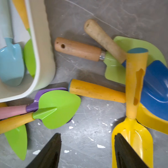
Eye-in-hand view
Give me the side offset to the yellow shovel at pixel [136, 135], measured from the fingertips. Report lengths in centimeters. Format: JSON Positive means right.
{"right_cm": 9.3}

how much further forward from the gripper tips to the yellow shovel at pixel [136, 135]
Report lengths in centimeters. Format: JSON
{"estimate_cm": 5.3}

